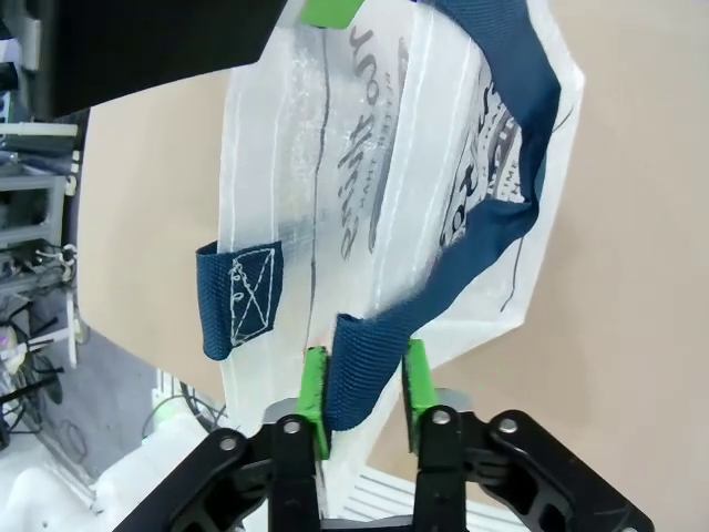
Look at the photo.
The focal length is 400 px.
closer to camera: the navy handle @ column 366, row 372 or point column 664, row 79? The navy handle @ column 366, row 372.
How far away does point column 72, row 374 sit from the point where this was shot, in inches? Approximately 63 in.
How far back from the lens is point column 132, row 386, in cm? Approximately 146 cm.
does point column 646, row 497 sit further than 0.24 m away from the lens Yes.
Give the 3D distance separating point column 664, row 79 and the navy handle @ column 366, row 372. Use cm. Approximately 40 cm.
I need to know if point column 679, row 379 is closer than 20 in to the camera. Yes.
